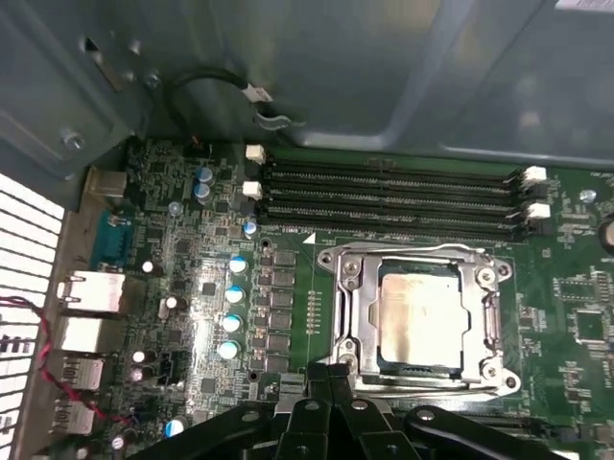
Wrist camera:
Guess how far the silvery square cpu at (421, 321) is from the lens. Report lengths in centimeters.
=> About 18.5 centimeters.
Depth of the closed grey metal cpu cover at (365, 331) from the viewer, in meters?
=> Somewhere near 0.185 meters.
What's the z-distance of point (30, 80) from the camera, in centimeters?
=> 11.3 centimeters from the camera.
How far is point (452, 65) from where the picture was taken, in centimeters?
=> I'd estimate 14.7 centimeters.
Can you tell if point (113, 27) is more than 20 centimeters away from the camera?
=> no
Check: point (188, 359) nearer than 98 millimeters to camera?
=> no
